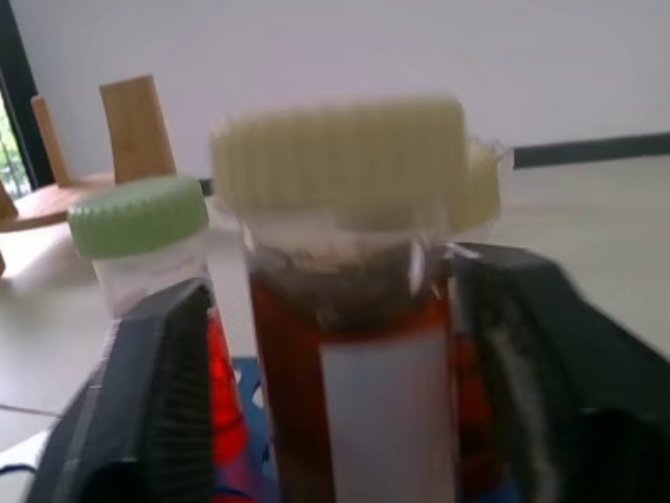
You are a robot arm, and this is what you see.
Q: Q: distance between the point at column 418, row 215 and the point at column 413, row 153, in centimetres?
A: 0.8
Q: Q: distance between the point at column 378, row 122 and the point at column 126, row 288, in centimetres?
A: 9.2
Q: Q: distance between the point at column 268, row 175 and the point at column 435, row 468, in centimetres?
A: 4.8
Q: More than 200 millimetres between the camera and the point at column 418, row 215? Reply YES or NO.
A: NO
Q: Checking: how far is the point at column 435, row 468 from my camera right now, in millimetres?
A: 97
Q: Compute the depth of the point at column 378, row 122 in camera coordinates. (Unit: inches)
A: 3.2
